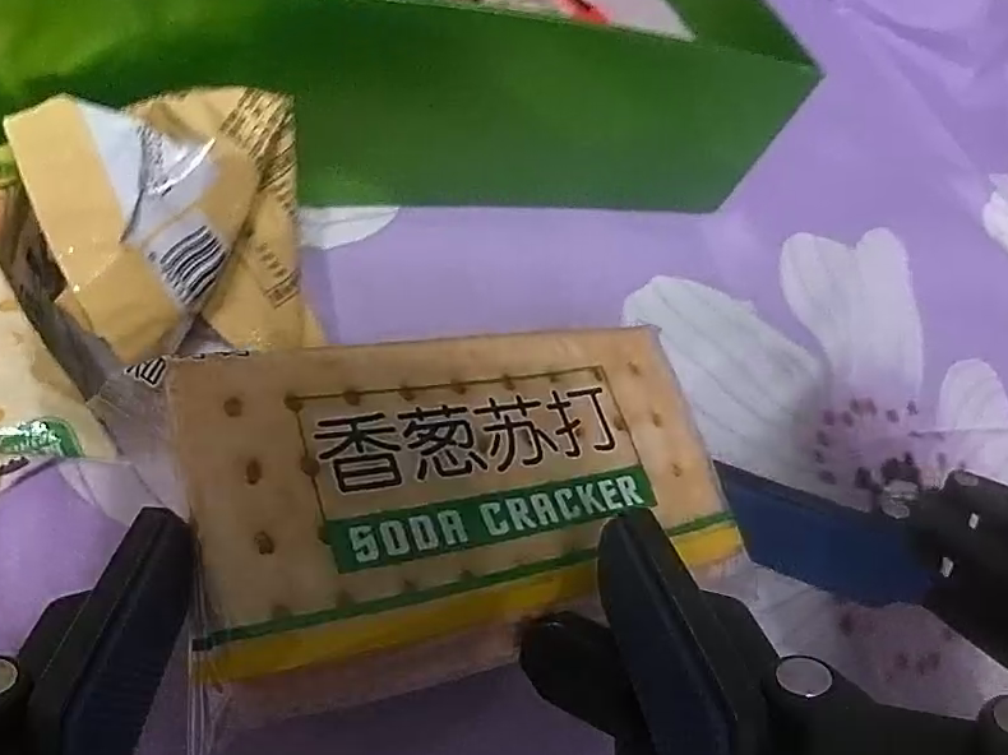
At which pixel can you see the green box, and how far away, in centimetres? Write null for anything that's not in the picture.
(331, 110), 18.3 centimeters

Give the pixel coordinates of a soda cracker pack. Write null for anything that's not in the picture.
(457, 480)

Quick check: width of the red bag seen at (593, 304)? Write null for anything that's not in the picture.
null

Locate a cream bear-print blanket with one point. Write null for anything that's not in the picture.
null

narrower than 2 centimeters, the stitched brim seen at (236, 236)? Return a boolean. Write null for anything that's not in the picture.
null

